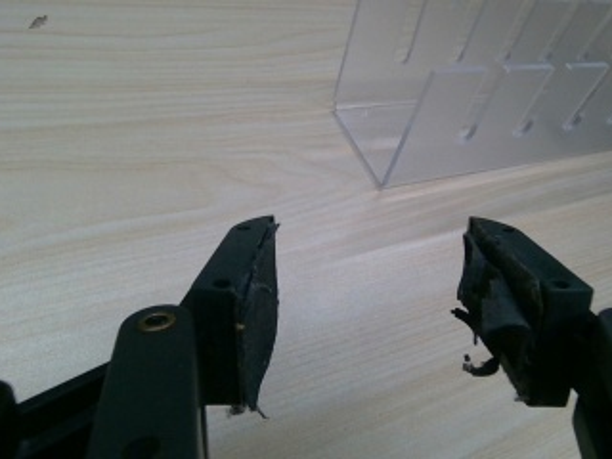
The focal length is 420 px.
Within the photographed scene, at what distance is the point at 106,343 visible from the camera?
0.14 m

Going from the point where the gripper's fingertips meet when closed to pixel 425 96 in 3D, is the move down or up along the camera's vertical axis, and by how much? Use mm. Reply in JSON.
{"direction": "up", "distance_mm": 61}

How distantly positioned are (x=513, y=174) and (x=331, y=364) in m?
0.16

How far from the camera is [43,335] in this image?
14.3 centimetres

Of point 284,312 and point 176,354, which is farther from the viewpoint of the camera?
point 284,312

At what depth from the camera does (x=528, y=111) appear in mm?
197

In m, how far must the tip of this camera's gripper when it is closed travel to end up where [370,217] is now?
0.09

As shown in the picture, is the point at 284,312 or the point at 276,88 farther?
the point at 276,88

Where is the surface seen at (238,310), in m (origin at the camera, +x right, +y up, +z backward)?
(-0.012, -0.014, -0.073)

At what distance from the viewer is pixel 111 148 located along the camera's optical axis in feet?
0.65

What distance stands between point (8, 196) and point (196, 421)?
6.57 inches

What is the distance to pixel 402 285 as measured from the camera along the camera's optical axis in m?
0.18

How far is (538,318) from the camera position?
0.233ft

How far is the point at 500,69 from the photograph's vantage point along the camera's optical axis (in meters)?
0.17

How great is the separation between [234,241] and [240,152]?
0.420ft

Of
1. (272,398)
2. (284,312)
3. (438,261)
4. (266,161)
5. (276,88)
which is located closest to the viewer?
(272,398)

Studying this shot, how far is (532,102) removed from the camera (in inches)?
7.51

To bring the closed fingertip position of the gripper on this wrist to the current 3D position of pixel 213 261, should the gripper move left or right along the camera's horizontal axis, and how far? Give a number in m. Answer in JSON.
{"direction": "left", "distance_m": 0.036}

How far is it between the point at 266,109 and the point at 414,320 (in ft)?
0.46

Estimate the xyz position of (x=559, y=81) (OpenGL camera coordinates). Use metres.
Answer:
(0.119, 0.069, -0.185)

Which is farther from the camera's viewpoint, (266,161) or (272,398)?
(266,161)

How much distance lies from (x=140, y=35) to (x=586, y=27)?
0.911ft

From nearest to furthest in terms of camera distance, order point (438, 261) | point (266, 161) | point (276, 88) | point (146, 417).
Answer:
point (146, 417)
point (438, 261)
point (266, 161)
point (276, 88)

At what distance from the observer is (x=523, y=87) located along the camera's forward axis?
0.587ft

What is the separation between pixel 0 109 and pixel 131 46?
0.08 meters

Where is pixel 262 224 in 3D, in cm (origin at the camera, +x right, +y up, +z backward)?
(-1.0, 0.1, -9.9)

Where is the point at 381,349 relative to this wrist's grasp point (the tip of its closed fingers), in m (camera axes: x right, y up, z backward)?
(0.011, -0.039, -0.046)
